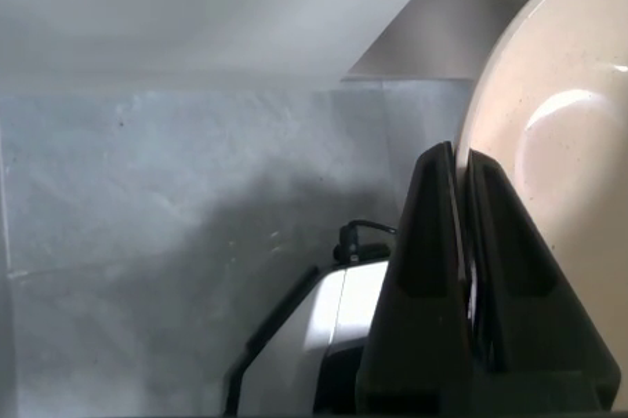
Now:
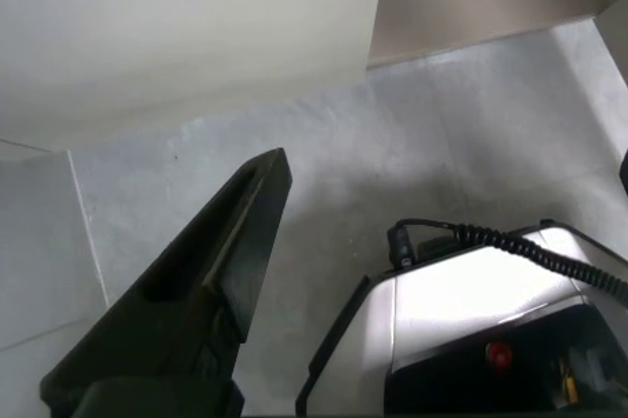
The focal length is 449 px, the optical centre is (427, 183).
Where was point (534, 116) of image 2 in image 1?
hidden
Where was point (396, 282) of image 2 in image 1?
[345, 274]
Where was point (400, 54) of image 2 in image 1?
[367, 74]
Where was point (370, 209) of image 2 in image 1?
[309, 208]
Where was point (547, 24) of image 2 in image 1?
hidden
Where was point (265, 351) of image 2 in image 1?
[180, 333]
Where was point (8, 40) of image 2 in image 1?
out of view
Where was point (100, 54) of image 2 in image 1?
[131, 18]
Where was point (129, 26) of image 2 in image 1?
[178, 3]
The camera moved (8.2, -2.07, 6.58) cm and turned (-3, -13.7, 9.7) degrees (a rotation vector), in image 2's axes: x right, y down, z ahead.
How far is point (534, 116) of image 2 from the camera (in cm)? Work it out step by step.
Match in image 1: hidden, so can't triangulate
Estimated depth ≈ 78.9 cm
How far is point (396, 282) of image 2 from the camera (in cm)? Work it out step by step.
Match in image 1: (345, 274)
Lens distortion: small
With the camera's turn undone = (345, 274) rotated by (3, 13.7, -9.7) degrees = (467, 252)
Disparity in x = 467 - 396 = 71 px
Pixels from centre = 467 - 427 = 40 px
Depth = (focal length · move right - pixels from centre · move ahead) / disparity = (449 · 8.2 - 40 · 6.58) / 71 = (3681.8 - 263.2) / 71 = 3418.6 / 71 = 48.1 cm
